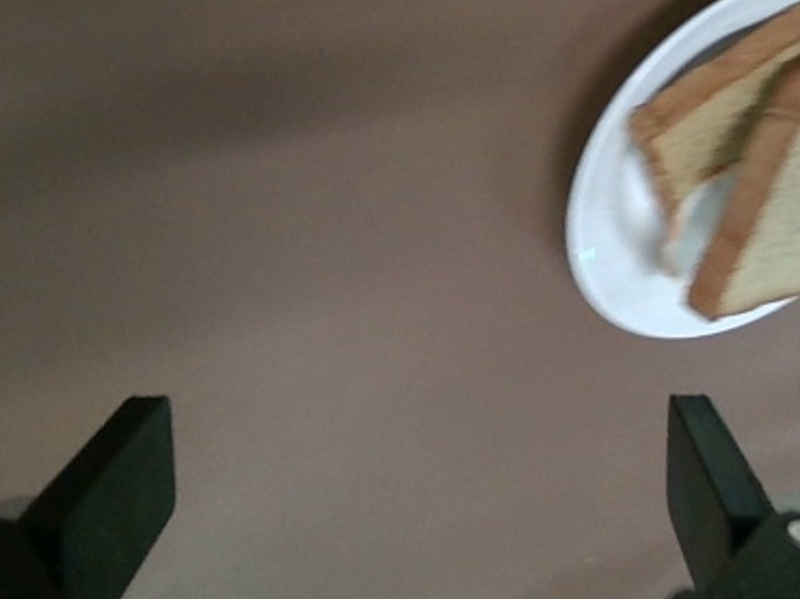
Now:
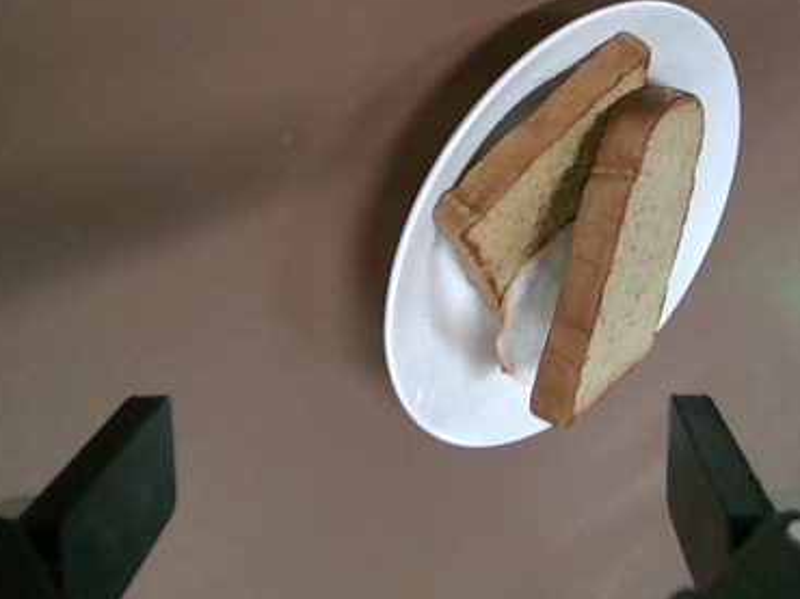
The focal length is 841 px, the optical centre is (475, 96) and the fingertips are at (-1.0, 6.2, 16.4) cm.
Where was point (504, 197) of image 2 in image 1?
[685, 119]
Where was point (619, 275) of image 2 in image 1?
[777, 204]
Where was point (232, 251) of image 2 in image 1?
[461, 125]
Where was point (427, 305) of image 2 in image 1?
[610, 201]
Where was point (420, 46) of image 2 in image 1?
out of view
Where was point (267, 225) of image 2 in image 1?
[489, 113]
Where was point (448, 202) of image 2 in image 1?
[636, 114]
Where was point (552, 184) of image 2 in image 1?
[732, 118]
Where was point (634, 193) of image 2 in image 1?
out of view
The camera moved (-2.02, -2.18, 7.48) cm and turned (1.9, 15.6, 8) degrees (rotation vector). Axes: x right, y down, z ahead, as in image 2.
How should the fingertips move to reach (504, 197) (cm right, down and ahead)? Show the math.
Match in image 1: (685, 119)
Lens distortion: small
Corrected for the turn = (685, 119) rotated by (-1.9, -15.6, -8) degrees = (456, 133)
Parallax in y = 133 − 197 = -64 px
Pixels from centre = 133 − 96 = 37 px
Depth = (focal length × move down − pixels from centre × move ahead) ÷ parallax = (841 × (-2.18) − 37 × 7.48) ÷ (-64) = (-1833.38 − 276.76) ÷ (-64) = -2110.14 ÷ (-64) = 33.0 cm
Right of the camera = (x − centre x) × depth ÷ focal length = (504 − 475) × 33.0 ÷ 841 = 1.1 cm
Down from the camera = (y − centre y) × depth ÷ focal length = (197 − 96) × 33.0 ÷ 841 = 4.0 cm
From the fingertips = (right, down, depth) − fingertips = (1.1, 4.0, 33.0) − (-1.0, 6.2, 16.4) = (2.1, -2.2, 16.6) cm
Between the fingers? no
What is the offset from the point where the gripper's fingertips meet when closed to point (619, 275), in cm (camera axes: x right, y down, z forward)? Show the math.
Match in image 1: (777, 204)
Lens distortion: small
Corrected for the turn = (777, 204) rotated by (-1.9, -15.6, -8) degrees = (550, 200)
Parallax in y = 200 − 275 = -75 px
Pixels from centre = 200 − 96 = 104 px
Depth = (focal length × move down − pixels from centre × move ahead) ÷ parallax = (841 × (-2.18) − 104 × 7.48) ÷ (-75) = (-1833.38 − 777.92) ÷ (-75) = -2611.3 ÷ (-75) = 34.8 cm
Right of the camera = (x − centre x) × depth ÷ focal length = (619 − 475) × 34.8 ÷ 841 = 6.0 cm
Down from the camera = (y − centre y) × depth ÷ focal length = (275 − 96) × 34.8 ÷ 841 = 7.4 cm
From the fingertips = (right, down, depth) − fingertips = (6.0, 7.4, 34.8) − (-1.0, 6.2, 16.4) = (7.0, 1.2, 18.4) cm
Between the fingers? no
